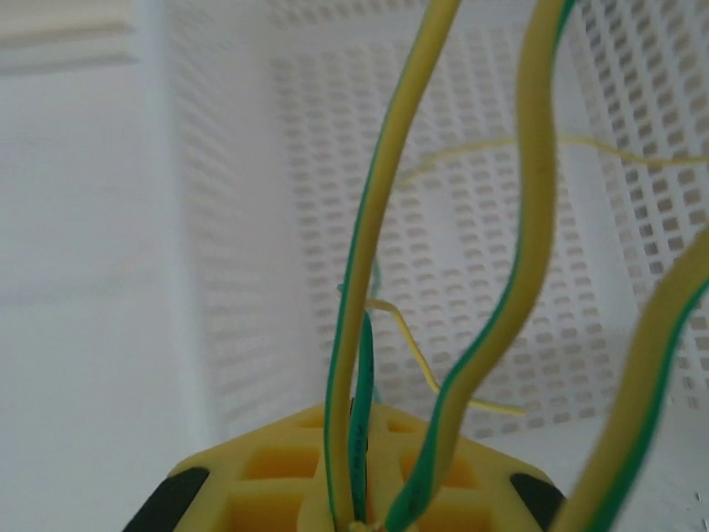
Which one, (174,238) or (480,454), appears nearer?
(480,454)

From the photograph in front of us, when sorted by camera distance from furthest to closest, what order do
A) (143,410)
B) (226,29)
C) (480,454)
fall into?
(143,410) > (226,29) > (480,454)

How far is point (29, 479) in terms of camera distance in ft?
0.817

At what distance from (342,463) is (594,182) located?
0.874 feet

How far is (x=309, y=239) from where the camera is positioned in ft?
0.865

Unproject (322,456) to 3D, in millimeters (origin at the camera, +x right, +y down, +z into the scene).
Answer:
(-5, 31, 70)

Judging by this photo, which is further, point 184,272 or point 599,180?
point 599,180

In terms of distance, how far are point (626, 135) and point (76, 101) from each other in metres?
0.339

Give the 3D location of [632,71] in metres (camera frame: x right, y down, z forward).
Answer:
(0.156, -0.109, 0.241)

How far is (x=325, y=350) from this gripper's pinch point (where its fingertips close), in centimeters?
16.4

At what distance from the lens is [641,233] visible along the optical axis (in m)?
0.252

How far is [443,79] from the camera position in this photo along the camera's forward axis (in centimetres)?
27.6

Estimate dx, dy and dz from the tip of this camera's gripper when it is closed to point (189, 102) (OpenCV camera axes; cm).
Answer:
(-7.0, -10.3, 8.9)

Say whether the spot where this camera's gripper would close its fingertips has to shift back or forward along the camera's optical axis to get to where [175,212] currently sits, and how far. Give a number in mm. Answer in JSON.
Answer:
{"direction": "forward", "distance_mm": 71}

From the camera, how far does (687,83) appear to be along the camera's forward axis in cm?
21.1

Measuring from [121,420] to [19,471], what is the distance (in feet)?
0.207

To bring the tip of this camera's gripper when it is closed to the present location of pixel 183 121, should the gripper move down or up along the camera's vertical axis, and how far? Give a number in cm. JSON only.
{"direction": "up", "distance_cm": 9.2}

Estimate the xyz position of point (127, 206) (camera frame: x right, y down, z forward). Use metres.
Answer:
(-0.140, -0.037, 0.269)

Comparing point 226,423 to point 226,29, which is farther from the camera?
point 226,29

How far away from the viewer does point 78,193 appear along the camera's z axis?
270mm

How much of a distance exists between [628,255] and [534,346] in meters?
0.079

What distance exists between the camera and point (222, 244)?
187 millimetres

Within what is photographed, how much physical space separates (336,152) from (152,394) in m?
0.182

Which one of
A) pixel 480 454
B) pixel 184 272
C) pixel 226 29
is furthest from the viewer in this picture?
pixel 226 29

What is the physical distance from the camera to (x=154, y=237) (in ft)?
0.877

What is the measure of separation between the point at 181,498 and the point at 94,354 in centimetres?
24.1

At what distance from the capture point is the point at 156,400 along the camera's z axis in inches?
10.07
